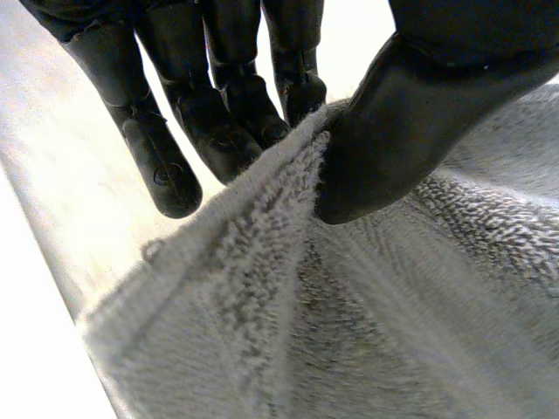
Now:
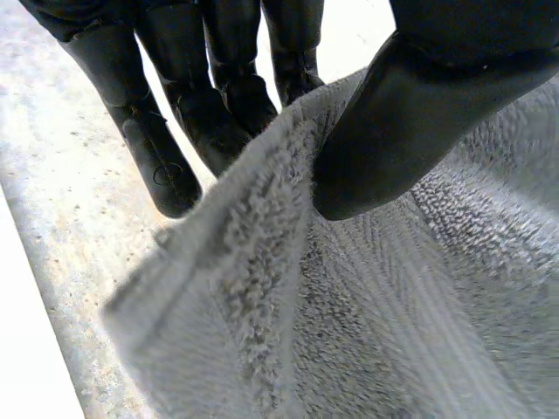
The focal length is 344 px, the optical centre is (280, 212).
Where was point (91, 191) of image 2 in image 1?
[115, 227]
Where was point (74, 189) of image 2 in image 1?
[99, 228]
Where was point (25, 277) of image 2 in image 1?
[64, 322]
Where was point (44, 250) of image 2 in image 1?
[78, 294]
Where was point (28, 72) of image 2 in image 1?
[42, 119]
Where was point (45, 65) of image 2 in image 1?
[57, 110]
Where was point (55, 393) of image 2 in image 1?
out of view
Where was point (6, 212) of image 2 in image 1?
[38, 260]
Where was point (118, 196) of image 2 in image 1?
[141, 229]
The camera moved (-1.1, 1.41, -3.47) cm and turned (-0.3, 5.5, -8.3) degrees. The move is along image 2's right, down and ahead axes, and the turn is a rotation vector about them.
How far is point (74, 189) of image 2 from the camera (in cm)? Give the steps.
In image 1: (99, 228)
Lens distortion: small
With the camera's turn undone = (99, 228) rotated by (0.3, -5.5, 8.3) degrees = (54, 197)
Disparity in x = 54 - 74 = -20 px
Pixels from centre = 54 - 280 = -226 px
Depth = (focal length × move right - pixels from centre × move ahead) / disparity = (344 × (-1.1) - (-226) × (-3.47)) / (-20) = (-378.4 - 784.22) / (-20) = -1162.62 / (-20) = 58.1 cm
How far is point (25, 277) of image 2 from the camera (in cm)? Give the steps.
In image 1: (64, 322)
Lens distortion: small
With the camera's turn undone = (64, 322) rotated by (0.3, -5.5, 8.3) degrees = (0, 291)
Disparity in x = 0 - 25 = -25 px
Pixels from centre = 0 - 280 = -280 px
Depth = (focal length × move right - pixels from centre × move ahead) / disparity = (344 × (-1.1) - (-280) × (-3.47)) / (-25) = (-378.4 - 971.6) / (-25) = -1350 / (-25) = 54.0 cm
